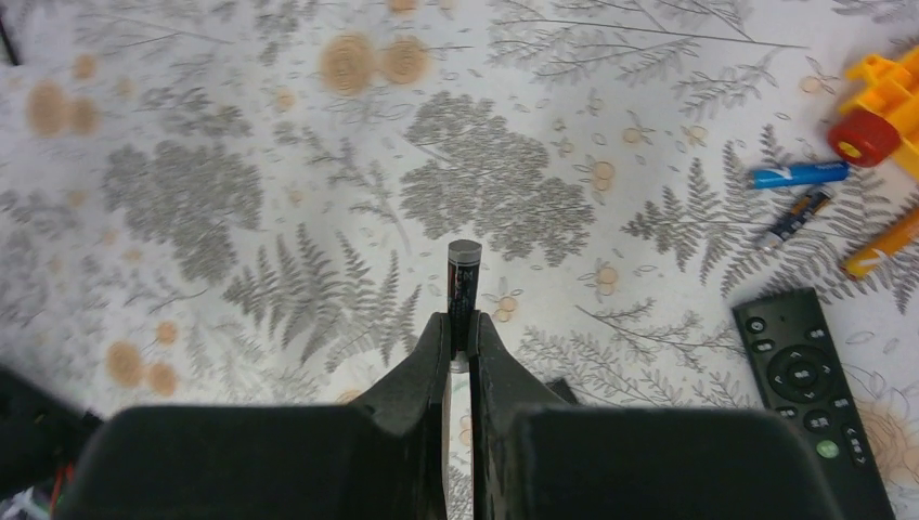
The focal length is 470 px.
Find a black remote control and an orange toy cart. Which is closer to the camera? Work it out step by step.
Black remote control: pixel (792, 356), depth ≈ 23.5 cm
Orange toy cart: pixel (876, 132), depth ≈ 20.6 cm
Compare the depths: 20.6 < 23.5
Closer: orange toy cart
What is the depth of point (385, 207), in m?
0.306
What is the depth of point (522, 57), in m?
0.274
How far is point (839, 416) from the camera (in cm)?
23.3
